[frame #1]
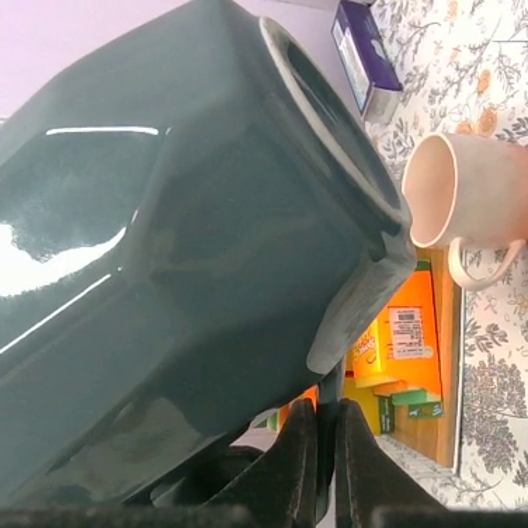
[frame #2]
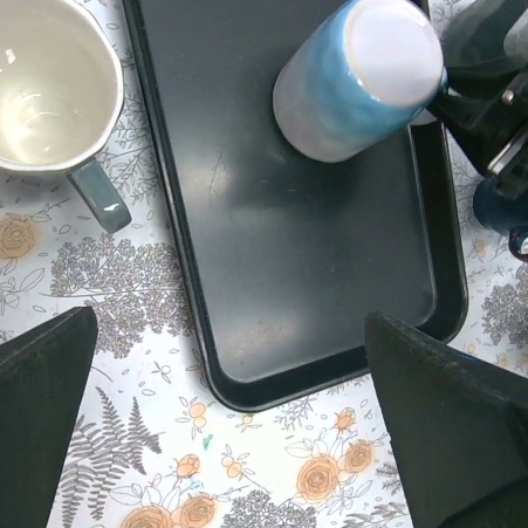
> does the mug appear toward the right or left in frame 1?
right
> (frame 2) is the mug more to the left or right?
left
